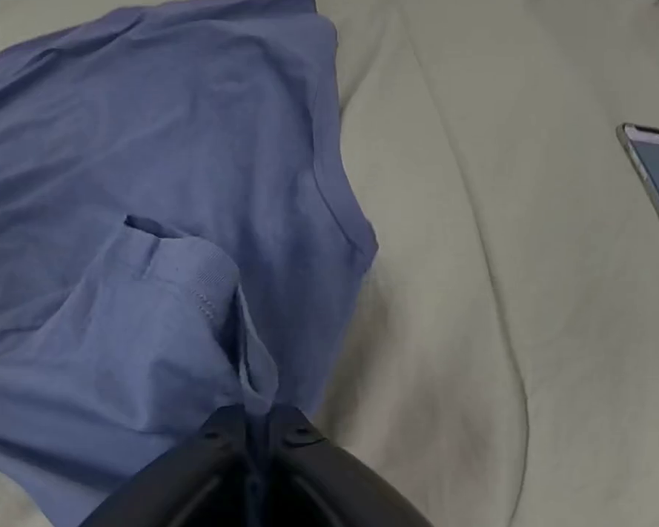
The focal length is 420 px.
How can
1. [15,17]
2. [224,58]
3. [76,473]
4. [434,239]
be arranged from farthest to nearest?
[15,17] → [224,58] → [434,239] → [76,473]

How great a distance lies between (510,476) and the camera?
166mm

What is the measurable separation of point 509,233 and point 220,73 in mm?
246

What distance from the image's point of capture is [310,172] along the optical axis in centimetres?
25.0

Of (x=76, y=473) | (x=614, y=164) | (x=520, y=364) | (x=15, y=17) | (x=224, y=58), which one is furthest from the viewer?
(x=15, y=17)

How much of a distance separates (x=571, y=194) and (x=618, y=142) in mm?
92

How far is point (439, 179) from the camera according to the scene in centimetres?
25.8

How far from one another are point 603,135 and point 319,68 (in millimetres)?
236

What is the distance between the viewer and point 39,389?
0.159 meters

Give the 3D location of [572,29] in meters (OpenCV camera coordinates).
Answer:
(0.284, -0.250, 0.379)

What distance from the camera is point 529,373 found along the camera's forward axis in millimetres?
192

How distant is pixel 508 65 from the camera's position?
0.334 m

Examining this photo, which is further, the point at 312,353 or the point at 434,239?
the point at 434,239

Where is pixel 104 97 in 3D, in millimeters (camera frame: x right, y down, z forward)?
(-188, -141, 302)

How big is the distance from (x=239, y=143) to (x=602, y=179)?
256 mm

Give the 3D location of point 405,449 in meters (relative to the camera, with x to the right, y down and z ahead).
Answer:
(0.035, 0.081, 0.174)

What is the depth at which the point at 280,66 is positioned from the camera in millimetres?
305

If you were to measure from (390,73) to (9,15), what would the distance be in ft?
2.300

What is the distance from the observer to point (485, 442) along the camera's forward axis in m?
0.175

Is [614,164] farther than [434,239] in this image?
Yes

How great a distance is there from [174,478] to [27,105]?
0.390 metres

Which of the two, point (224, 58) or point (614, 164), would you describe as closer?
point (614, 164)

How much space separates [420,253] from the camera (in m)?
0.228
